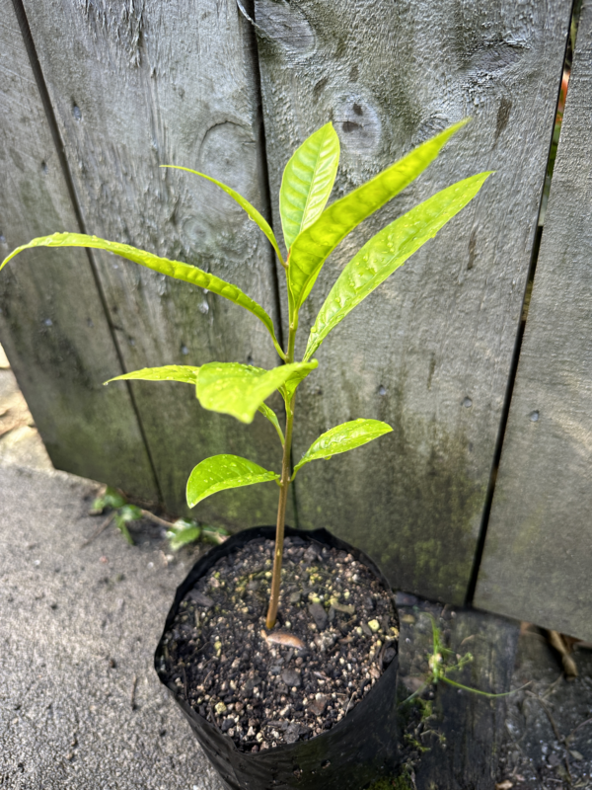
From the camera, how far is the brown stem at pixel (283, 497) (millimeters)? Maybe 402 mm.
